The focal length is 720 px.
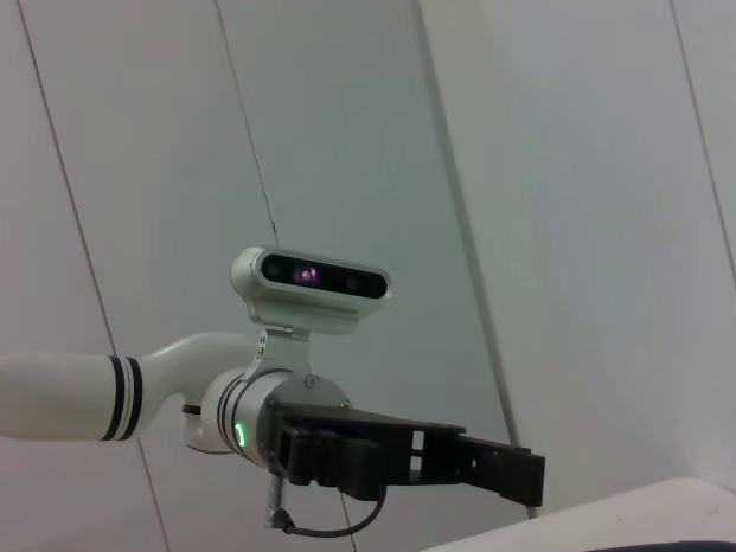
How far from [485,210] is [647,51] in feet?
2.018

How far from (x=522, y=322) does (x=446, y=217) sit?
1.230 ft

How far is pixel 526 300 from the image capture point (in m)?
1.153

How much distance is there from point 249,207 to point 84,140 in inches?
14.60

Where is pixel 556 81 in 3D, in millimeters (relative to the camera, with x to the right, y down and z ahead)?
(227, -235, 867)

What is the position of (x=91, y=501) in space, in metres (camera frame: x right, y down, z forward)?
(-0.543, 0.445, 1.432)

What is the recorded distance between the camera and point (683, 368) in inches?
28.55

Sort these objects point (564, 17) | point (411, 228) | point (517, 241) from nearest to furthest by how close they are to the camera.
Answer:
point (564, 17) → point (517, 241) → point (411, 228)

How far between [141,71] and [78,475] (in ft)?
2.739

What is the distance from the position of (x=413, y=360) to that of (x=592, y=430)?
53.7 cm

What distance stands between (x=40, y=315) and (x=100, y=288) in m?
0.129

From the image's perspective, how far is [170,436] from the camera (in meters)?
1.439

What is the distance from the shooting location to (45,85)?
1.530 m

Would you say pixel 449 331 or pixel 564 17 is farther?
pixel 449 331

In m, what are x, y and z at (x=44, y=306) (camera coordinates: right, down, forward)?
(-0.668, 0.063, 1.505)

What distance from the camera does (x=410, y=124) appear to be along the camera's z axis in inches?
59.52

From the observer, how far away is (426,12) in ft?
4.604

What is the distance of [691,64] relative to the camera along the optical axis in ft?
1.972

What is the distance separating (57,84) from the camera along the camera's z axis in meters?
1.531

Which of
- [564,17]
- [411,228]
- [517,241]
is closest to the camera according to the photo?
[564,17]

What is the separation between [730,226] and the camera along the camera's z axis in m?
0.601

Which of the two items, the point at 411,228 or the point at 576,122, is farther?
the point at 411,228

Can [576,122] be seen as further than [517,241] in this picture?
No
